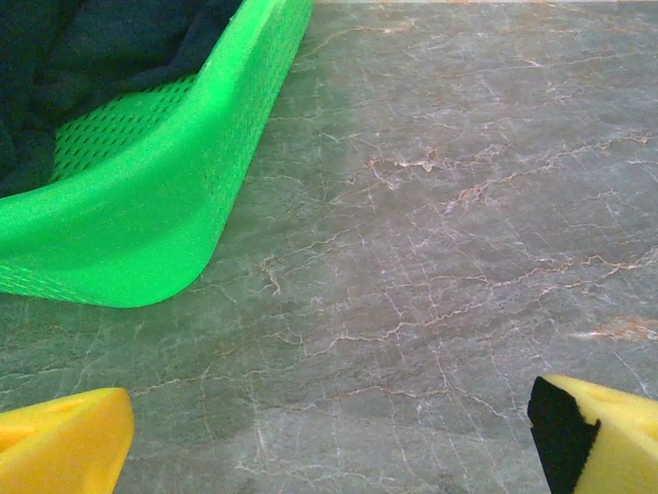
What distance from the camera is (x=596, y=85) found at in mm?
266

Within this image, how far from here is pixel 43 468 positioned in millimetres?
67

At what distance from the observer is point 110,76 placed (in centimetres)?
26.9

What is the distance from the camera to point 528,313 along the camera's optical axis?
0.172 meters

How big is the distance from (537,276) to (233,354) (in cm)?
13.9

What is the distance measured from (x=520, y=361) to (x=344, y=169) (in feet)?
0.442

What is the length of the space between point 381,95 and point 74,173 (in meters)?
0.201

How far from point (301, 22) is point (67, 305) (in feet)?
0.810

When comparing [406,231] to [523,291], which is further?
[406,231]

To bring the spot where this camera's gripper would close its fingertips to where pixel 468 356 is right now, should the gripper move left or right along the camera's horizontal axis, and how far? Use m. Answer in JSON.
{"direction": "right", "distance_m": 0.057}

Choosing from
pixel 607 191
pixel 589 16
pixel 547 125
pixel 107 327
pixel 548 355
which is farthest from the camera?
pixel 589 16

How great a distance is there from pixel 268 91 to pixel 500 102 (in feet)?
0.492

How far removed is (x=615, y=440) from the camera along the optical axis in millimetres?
67

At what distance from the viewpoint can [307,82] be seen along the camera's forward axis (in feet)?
0.961

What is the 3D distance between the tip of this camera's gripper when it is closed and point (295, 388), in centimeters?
7.0

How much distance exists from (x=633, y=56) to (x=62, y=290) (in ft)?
1.241

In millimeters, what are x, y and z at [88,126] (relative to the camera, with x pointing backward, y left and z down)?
(-265, 155, -80)

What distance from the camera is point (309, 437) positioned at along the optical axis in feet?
0.485

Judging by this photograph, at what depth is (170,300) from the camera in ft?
0.617

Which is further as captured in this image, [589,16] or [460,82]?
[589,16]

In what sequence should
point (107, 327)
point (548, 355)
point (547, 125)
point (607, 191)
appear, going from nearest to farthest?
1. point (548, 355)
2. point (107, 327)
3. point (607, 191)
4. point (547, 125)

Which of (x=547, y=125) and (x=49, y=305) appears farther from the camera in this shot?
(x=547, y=125)

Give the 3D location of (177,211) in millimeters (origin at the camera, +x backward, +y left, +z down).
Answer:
(-135, 49, -12)

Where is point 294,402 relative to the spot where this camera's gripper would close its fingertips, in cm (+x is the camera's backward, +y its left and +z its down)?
(-6.2, 1.3, 2.5)

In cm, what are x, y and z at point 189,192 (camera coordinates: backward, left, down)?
(-13.4, 4.5, -1.8)

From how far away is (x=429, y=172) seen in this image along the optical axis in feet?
0.746

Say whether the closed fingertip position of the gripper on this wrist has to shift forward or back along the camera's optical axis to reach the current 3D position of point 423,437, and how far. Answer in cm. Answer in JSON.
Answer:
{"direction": "forward", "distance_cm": 5.2}
